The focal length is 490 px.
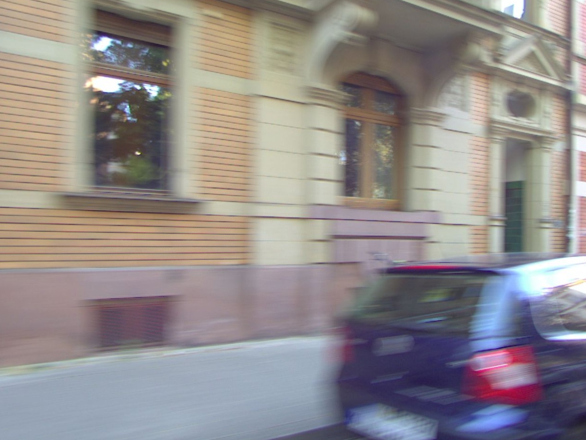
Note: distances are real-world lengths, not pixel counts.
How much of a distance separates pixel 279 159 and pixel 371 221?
5.67 feet

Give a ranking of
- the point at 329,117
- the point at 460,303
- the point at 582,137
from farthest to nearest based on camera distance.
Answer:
the point at 582,137, the point at 329,117, the point at 460,303

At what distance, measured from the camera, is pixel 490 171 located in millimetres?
9188

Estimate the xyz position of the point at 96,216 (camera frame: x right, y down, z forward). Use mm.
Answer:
(-2196, -37, 5414)

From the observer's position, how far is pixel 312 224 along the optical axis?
6.81 m

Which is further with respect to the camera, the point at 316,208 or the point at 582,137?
the point at 582,137

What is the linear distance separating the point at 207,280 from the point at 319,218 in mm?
1818

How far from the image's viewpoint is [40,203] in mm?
5114

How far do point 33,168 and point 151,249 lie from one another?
1.52m

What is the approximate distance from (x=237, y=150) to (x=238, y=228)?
97 cm

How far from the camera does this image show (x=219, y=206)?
6.20 m

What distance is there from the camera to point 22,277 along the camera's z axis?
4.93 m

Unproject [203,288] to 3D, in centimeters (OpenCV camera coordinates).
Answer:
(-111, 82, 602)

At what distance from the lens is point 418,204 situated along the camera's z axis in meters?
8.01

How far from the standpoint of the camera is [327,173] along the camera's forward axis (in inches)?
276

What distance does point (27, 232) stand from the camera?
5.01 m

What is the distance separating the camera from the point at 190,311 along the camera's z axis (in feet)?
19.3

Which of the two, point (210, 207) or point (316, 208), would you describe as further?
point (316, 208)

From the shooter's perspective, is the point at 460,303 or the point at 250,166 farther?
the point at 250,166

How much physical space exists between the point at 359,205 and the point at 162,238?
316cm

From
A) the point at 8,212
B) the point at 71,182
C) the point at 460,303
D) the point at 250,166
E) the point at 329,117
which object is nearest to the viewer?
the point at 460,303

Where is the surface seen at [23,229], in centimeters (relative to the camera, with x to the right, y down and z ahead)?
(-281, 9, 500)

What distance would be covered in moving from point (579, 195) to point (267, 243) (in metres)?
7.76
